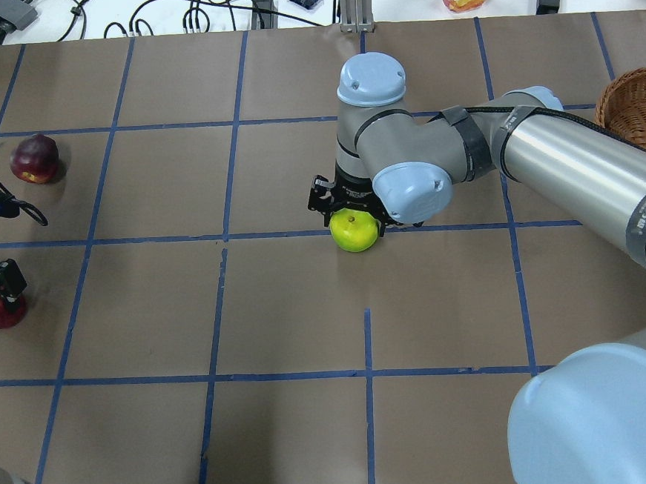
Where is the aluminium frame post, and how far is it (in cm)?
(355, 0), 99.6 cm
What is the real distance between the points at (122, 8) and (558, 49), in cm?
100.1
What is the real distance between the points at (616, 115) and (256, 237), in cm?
67.7
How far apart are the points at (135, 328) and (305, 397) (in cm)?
30.1
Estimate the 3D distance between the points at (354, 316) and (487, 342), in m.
0.210
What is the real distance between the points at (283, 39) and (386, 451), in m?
0.818
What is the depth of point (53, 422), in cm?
77.7
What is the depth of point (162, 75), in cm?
105.0
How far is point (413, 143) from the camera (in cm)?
54.7
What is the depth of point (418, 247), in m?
0.865
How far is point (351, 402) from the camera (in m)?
0.768
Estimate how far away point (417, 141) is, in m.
0.548
